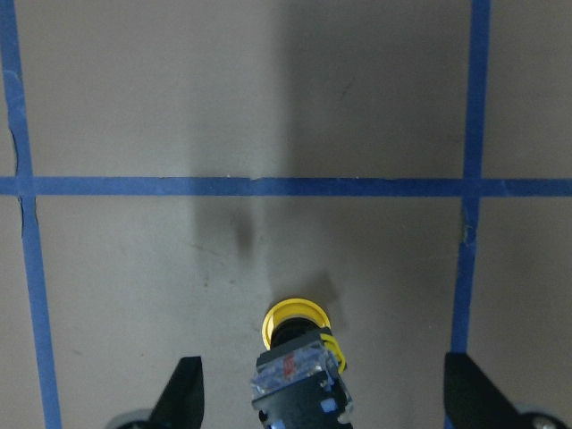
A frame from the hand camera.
Operator: How far away is the yellow cap from the hand's fingertips (m)? Tell me briefly.
Robot: 0.073 meters, roughly.
